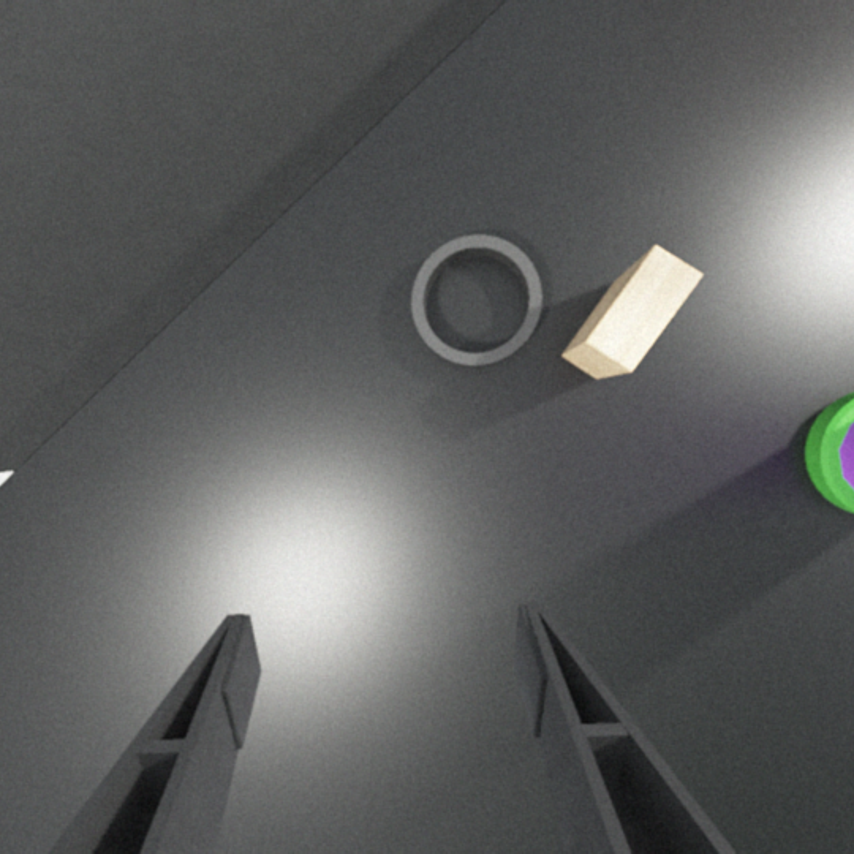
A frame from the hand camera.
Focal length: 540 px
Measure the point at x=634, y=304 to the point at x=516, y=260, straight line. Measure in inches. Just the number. 4.1
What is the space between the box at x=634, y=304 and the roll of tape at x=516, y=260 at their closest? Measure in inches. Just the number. 1.1
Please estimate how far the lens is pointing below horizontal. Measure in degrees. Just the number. 84
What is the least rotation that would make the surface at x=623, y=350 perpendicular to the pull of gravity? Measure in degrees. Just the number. 0
